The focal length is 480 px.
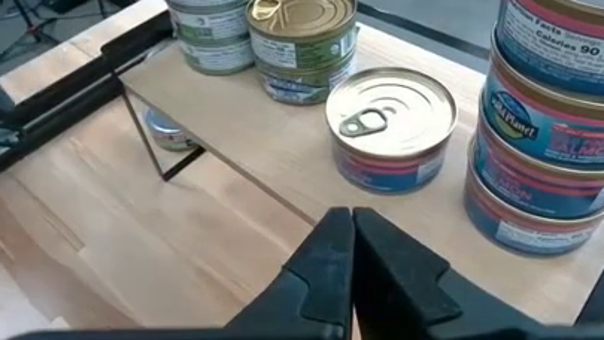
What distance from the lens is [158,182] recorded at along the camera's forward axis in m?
0.545

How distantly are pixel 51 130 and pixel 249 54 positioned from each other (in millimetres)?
334

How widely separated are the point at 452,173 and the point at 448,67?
11.8 cm

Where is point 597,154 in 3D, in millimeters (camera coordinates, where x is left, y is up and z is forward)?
(-130, 7, 209)

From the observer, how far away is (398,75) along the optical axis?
338 millimetres

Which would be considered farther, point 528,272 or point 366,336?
point 528,272

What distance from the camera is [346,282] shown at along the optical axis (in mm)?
71

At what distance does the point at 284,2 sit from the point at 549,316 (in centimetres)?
28.1

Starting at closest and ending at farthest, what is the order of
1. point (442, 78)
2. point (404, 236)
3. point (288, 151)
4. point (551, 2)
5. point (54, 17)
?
point (404, 236) < point (551, 2) < point (288, 151) < point (442, 78) < point (54, 17)

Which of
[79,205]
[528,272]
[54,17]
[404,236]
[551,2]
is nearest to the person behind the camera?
[404,236]

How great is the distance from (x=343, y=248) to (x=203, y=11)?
0.328 m

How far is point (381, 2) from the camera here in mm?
2354

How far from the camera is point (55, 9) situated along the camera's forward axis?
2.468 m

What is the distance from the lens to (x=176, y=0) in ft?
1.204

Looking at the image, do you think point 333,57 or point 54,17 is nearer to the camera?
point 333,57

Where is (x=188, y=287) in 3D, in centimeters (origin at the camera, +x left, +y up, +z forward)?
(10.5, -10.8, 45.8)

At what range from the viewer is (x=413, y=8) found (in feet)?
7.532

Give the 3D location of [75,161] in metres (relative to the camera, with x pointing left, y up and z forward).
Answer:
(0.269, 0.010, 0.578)

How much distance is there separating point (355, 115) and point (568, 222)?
0.140 metres

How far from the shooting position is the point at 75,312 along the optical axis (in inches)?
17.76

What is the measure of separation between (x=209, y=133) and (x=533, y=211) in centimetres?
23.7

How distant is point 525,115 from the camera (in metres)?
0.214
